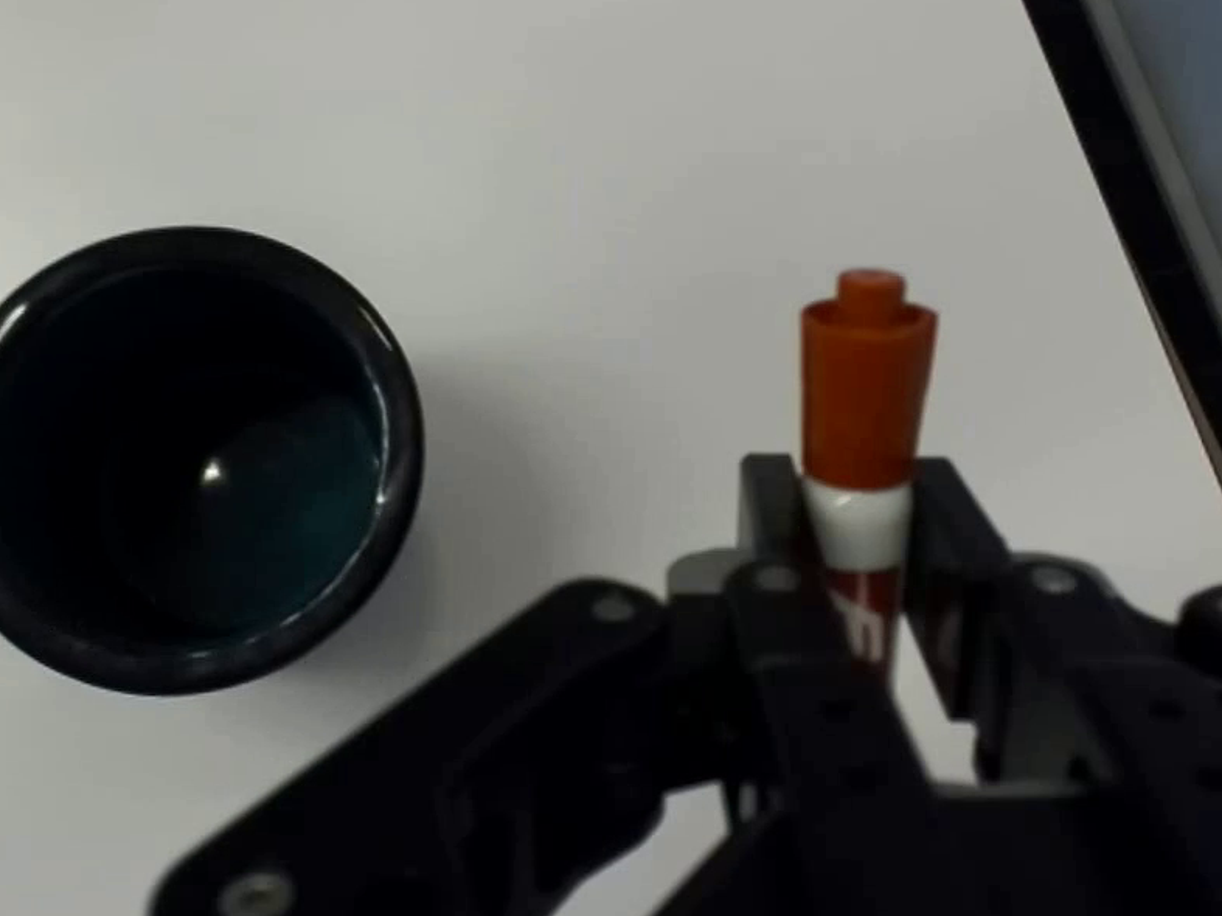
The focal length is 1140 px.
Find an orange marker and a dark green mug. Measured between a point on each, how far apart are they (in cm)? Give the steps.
Orange marker: pixel (870, 401), depth: about 14.8 cm
Dark green mug: pixel (264, 508), depth: about 33.4 cm
Gap across the image: about 14.2 cm
Depth gap = 33.4 - 14.8 = 18.6 cm
Straight-line distance = sqrt(gap across the image^2 + depth gap^2) = sqrt(14.2^2 + 18.6^2) = 23.4 cm
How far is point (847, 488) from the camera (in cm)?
15.3
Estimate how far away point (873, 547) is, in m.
0.15
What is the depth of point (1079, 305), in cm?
40.1
